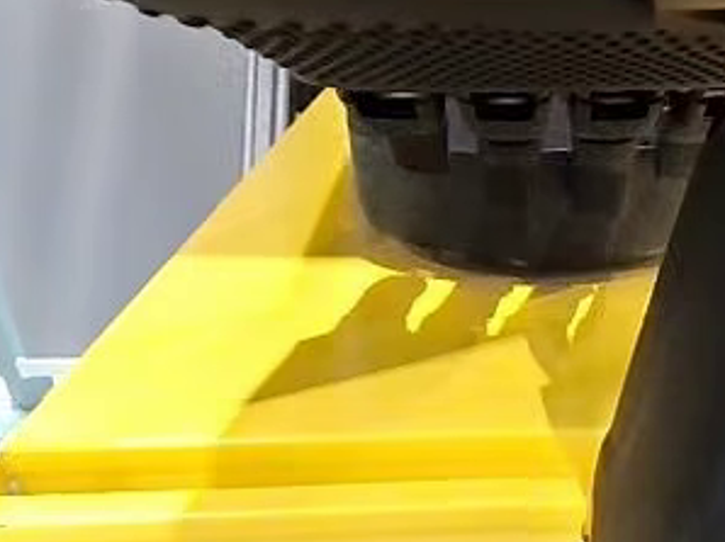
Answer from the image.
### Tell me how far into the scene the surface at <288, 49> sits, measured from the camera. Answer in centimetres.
8.7 centimetres

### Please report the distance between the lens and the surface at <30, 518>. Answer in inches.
7.3 inches

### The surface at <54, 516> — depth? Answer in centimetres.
18.4 centimetres

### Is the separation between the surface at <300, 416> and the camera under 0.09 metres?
no

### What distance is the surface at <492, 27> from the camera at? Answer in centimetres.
6.7 centimetres

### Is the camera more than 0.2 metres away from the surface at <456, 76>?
no

